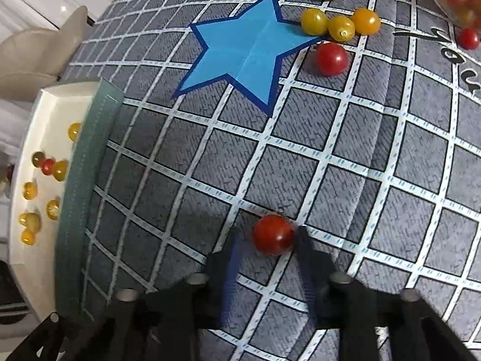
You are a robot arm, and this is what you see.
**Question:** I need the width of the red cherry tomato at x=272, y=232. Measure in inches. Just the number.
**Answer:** 0.8

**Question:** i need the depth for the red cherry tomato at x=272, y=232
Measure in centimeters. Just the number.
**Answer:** 11.6

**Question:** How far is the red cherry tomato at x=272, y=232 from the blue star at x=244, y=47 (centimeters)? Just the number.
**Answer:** 14.0

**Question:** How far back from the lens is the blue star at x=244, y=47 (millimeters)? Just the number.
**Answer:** 165

